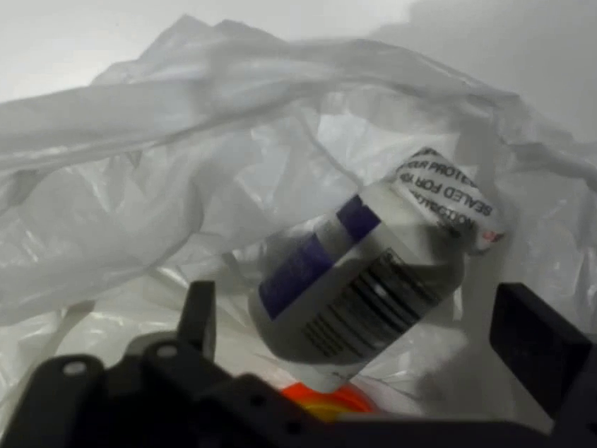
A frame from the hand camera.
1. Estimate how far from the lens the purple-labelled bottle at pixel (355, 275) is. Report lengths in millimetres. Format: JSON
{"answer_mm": 152}
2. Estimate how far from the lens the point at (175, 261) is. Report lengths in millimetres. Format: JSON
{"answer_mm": 175}
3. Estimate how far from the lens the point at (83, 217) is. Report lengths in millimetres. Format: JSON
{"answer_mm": 169}
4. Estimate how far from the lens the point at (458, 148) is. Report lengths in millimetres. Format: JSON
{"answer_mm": 167}
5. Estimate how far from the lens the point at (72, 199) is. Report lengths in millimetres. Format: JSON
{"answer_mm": 168}
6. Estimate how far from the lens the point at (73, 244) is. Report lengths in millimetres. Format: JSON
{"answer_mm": 168}
